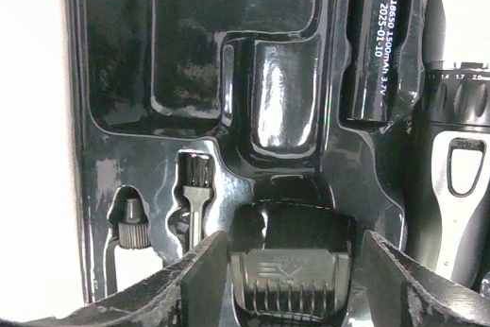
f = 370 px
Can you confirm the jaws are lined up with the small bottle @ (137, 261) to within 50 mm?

No.

